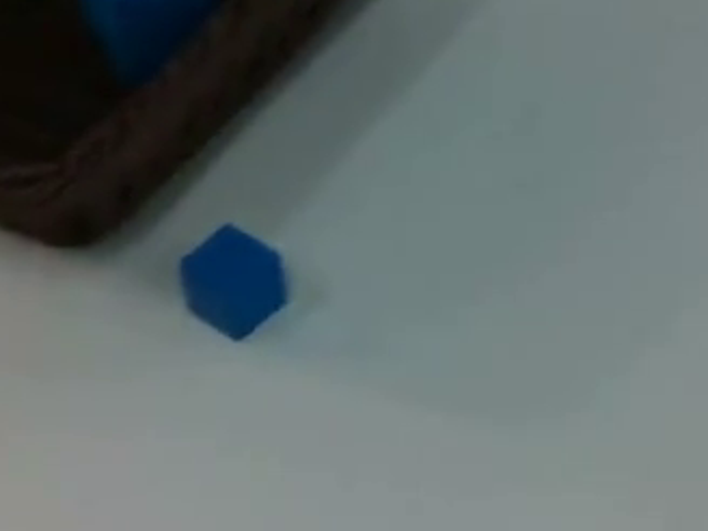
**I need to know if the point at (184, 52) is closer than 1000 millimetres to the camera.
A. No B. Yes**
B.

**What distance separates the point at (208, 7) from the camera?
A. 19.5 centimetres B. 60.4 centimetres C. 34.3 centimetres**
B.

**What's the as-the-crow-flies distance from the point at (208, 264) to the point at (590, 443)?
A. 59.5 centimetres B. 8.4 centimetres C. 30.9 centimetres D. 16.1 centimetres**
D.

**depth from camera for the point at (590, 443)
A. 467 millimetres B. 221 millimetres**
A.

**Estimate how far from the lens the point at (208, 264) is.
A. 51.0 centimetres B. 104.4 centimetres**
A.

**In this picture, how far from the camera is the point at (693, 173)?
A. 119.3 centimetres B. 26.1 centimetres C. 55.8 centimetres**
C.

